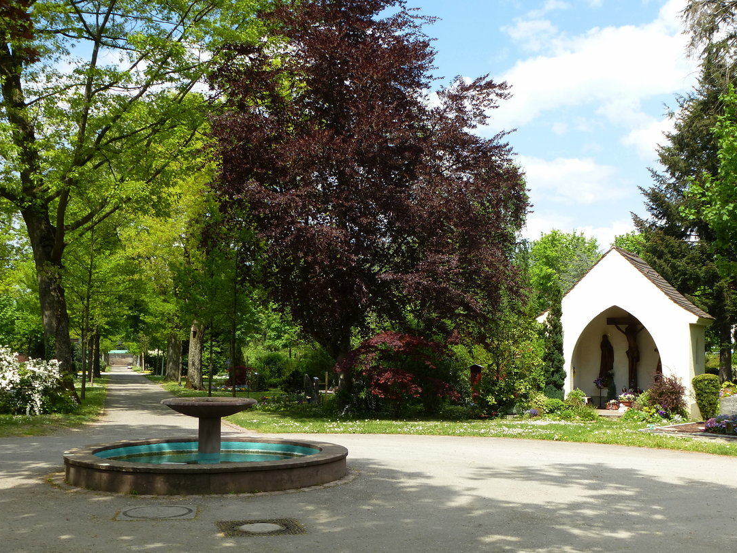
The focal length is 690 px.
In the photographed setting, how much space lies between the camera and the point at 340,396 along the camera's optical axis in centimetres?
2269

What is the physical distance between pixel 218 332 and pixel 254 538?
32.3 metres

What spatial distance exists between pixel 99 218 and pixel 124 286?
11.9 m

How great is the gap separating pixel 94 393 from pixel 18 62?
15529mm

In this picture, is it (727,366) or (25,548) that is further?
(727,366)

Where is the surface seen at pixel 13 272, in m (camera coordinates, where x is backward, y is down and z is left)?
(-37.89, -0.24, 19.43)

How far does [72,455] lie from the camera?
9380mm

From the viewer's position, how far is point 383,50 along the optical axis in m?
20.9

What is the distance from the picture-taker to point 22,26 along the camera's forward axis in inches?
364

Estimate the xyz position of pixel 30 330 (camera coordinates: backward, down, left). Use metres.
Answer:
(-45.87, 3.58, 22.36)

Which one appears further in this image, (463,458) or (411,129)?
(411,129)

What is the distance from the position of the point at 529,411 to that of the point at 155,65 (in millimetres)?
16113

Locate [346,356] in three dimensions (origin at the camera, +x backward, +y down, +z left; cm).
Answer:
(-2137, 249, 68)

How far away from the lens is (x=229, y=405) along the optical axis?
9580 mm

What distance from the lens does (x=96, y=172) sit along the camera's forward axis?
73.3ft

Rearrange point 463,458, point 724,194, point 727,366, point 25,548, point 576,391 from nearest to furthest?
point 25,548
point 463,458
point 724,194
point 576,391
point 727,366

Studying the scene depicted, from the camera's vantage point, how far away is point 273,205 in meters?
19.0

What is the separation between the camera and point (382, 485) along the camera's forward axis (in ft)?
31.0

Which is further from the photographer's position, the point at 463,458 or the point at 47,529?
the point at 463,458

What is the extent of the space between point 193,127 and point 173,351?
25597 mm

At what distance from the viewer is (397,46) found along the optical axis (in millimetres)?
21113

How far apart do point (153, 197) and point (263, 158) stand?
4.44 meters

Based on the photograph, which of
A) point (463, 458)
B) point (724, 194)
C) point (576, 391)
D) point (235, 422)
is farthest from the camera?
point (576, 391)
